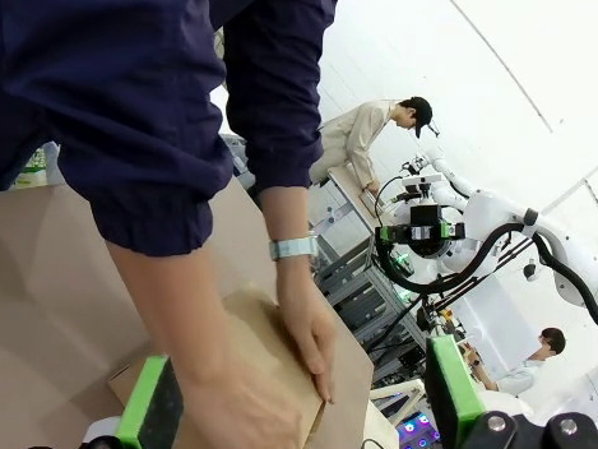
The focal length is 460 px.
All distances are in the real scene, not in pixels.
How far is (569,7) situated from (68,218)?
433.3 cm

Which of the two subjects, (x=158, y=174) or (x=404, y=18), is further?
(x=404, y=18)

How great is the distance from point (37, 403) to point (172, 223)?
0.197 m

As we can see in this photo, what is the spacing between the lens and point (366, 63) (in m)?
3.942

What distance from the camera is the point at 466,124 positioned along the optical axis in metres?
3.829

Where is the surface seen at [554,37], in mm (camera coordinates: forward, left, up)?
(3438, -2254, 1647)

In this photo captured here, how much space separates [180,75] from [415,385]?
1.398 meters

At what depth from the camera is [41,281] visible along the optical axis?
405mm

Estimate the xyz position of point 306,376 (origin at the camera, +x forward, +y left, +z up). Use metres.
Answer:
(0.596, -0.010, -0.203)

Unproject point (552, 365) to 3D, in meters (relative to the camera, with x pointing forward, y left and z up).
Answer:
(3.198, -2.022, -1.119)

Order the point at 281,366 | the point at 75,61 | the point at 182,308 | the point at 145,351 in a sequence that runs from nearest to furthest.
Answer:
the point at 75,61 → the point at 182,308 → the point at 145,351 → the point at 281,366

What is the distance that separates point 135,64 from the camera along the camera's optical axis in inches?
10.04

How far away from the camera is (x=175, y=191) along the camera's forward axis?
0.964 feet

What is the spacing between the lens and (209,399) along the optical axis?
33.5 centimetres

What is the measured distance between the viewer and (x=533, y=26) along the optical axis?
348.0cm

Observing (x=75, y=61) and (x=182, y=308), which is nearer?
(x=75, y=61)

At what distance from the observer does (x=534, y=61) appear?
3551 millimetres

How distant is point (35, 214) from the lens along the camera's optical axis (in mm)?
448

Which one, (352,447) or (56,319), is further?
(352,447)

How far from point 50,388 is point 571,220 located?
4291 mm

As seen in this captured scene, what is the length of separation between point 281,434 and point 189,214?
0.193 m

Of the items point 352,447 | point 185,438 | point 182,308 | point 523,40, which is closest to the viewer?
point 182,308

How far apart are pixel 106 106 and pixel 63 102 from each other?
1.10 inches
